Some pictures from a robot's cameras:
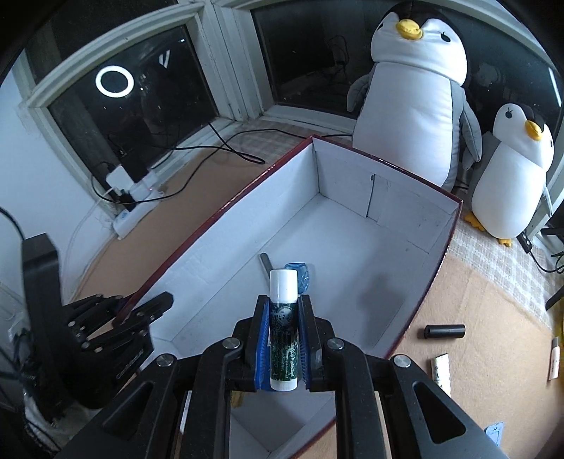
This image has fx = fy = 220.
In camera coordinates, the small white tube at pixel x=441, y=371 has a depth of 16 cm.
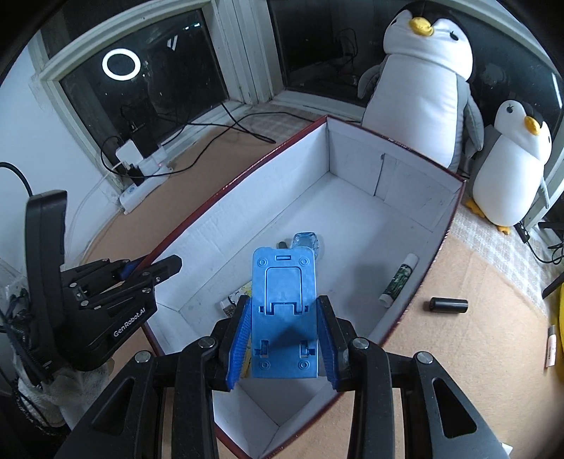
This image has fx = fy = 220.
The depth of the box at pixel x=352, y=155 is 27 cm.
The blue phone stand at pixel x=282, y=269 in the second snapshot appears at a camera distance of 12 cm.
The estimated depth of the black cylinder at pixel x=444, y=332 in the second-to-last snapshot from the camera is 18 cm.
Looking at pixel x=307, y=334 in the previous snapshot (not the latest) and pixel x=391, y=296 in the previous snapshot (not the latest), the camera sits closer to pixel x=307, y=334 in the previous snapshot (not the latest).
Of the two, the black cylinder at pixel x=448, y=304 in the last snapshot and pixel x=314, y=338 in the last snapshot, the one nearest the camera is pixel x=314, y=338 in the last snapshot.
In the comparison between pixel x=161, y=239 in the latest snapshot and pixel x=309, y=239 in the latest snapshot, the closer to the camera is pixel x=309, y=239 in the latest snapshot.
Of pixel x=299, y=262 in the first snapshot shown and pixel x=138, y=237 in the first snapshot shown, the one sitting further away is pixel x=138, y=237 in the first snapshot shown.
